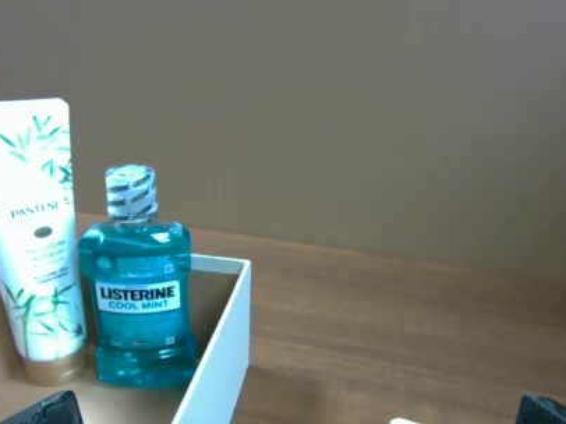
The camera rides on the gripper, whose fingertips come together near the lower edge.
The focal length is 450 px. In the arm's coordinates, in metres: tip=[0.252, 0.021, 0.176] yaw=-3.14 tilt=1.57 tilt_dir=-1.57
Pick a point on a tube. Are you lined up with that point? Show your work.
Tube: pixel (34, 229)
Going straight down, the gripper lands: below the picture
Gap right in the picture ~ -0.184 m
Gap up in the picture ~ 0.207 m
Picture right, in the arm's axes = (cos(yaw), sin(yaw)) = (cos(-3.14), sin(-3.14)) = (-1.000, -0.002)
Picture up, in the arm's axes = (-sin(yaw), cos(yaw)) = (0.002, -1.000)
Move = gap right * picture right + gap up * picture up = -0.184 * (-1.000, -0.002) + 0.207 * (0.002, -1.000) = (0.184, -0.207) m
New position = tip + move = (0.252, 0.021) + (0.184, -0.207) = (0.436, -0.186) m
Length of the move = sqrt(0.184**2 + (-0.207)**2) = 0.277 m
Lined up (within 0.02 m)? 0.277 >= 0.02, so no
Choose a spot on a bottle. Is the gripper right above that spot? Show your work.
Bottle: pixel (141, 296)
Going straight down, the gripper lands: below the picture
Gap right in the picture ~ -0.114 m
Gap up in the picture ~ 0.205 m
Picture right, in the arm's axes = (cos(yaw), sin(yaw)) = (cos(-3.14), sin(-3.14)) = (-1.000, -0.002)
Picture up, in the arm's axes = (-sin(yaw), cos(yaw)) = (0.002, -1.000)
Move = gap right * picture right + gap up * picture up = -0.114 * (-1.000, -0.002) + 0.205 * (0.002, -1.000) = (0.114, -0.205) m
New position = tip + move = (0.252, 0.021) + (0.114, -0.205) = (0.366, -0.184) m
Length of the move = sqrt(0.114**2 + (-0.205)**2) = 0.235 m
Lined up (within 0.02 m)? 0.235 >= 0.02, so no
